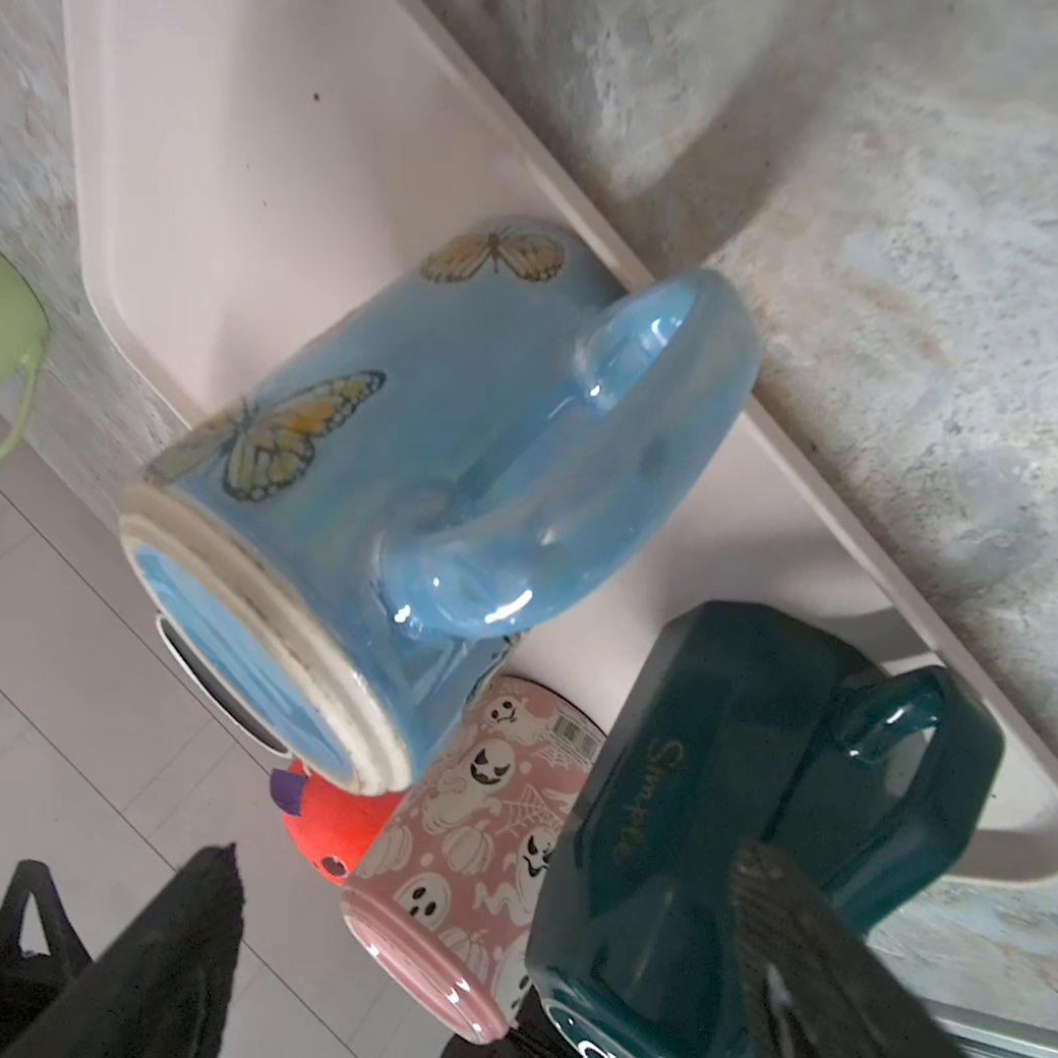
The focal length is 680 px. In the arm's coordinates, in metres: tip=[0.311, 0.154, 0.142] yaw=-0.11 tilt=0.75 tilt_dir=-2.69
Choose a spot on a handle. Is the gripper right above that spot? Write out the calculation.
Handle: pixel (480, 577)
Where the gripper would land: (804, 387)
Offset right in the image ≈ -0.020 m
Offset up in the image ≈ 0.022 m (measured in the arm's xy plane; from this camera angle, the point appears below the landing spot)
Image right, in the arm's axes = (cos(yaw), sin(yaw)) = (cos(-0.11), sin(-0.11)) = (0.994, -0.110)
Image up, in the arm's axes = (-sin(yaw), cos(yaw)) = (0.110, 0.994)
Move = offset right · image right + offset up · image up = -0.020 · (0.994, -0.110) + 0.022 · (0.110, 0.994) = (-0.017, 0.024) m
New position = tip + move = (0.311, 0.154) + (-0.017, 0.024) = (0.294, 0.178) m
Length of the move = √((-0.017)² + 0.024²) = 0.029 m
Lined up (within 0.02 m)? 0.029 ≥ 0.02, so no
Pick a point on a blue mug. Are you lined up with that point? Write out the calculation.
Blue mug: pixel (473, 445)
Where the gripper would land: (804, 387)
Offset right in the image ≈ -0.042 m
Offset up in the image ≈ 0.014 m (measured in the arm's xy plane; from this camera angle, the point appears below the landing spot)
Image right, in the arm's axes = (cos(yaw), sin(yaw)) = (cos(-0.11), sin(-0.11)) = (0.994, -0.110)
Image up, in the arm's axes = (-sin(yaw), cos(yaw)) = (0.110, 0.994)
Move = offset right · image right + offset up · image up = -0.042 · (0.994, -0.110) + 0.014 · (0.110, 0.994) = (-0.040, 0.019) m
New position = tip + move = (0.311, 0.154) + (-0.040, 0.019) = (0.271, 0.173) m
Length of the move = √((-0.040)² + 0.019²) = 0.044 m
Lined up (within 0.02 m)? 0.044 ≥ 0.02, so no
